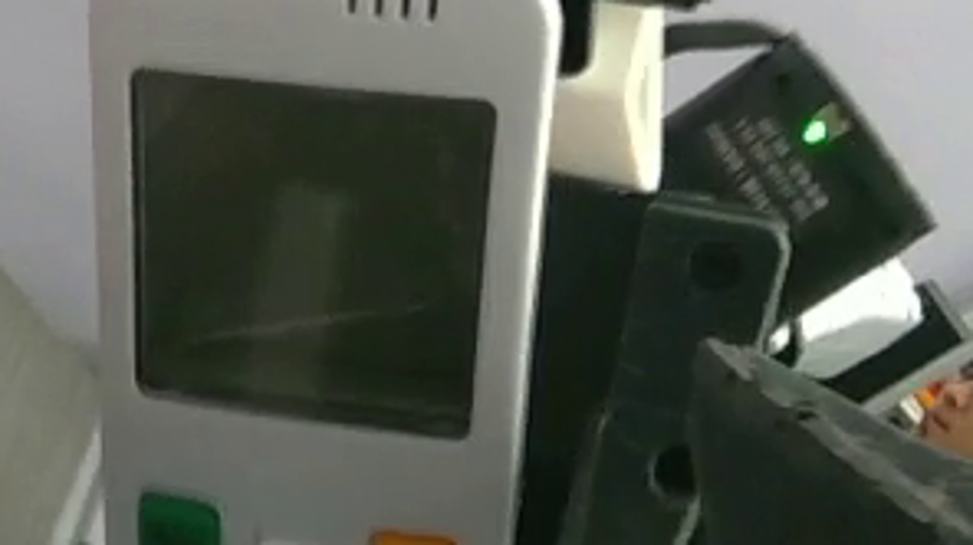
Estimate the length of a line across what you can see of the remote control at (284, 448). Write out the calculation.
Physical size ≈ 4.6 cm
Edge pixels: (103, 448), (517, 448)
Apparent size = 517 − 103 = 414 px
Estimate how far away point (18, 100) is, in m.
0.762
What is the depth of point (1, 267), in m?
0.775
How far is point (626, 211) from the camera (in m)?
0.210
